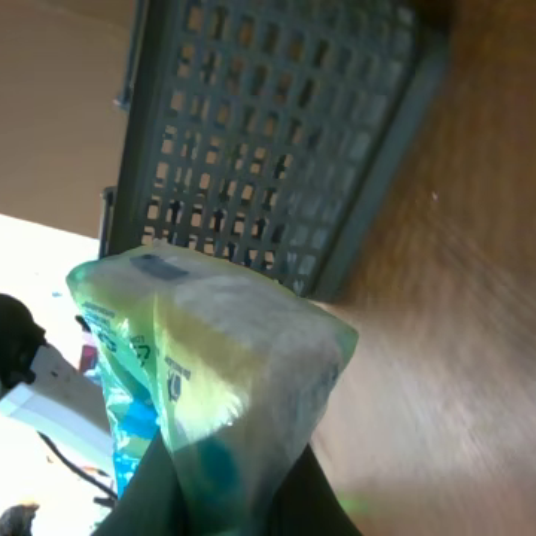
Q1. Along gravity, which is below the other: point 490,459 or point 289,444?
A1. Point 490,459.

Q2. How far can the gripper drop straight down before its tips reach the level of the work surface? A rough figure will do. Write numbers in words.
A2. Twenty-one centimetres.

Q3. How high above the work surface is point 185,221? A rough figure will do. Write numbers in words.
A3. Twenty centimetres.

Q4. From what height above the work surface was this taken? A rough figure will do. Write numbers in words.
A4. Twenty-four centimetres.

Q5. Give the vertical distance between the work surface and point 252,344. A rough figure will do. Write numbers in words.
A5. Twenty-two centimetres.

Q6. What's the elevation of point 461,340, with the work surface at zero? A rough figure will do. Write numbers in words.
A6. Zero centimetres.

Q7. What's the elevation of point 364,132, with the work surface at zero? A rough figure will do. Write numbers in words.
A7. Five centimetres.

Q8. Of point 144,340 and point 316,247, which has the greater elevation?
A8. Point 144,340.

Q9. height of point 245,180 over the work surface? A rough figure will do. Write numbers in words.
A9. Fifteen centimetres.

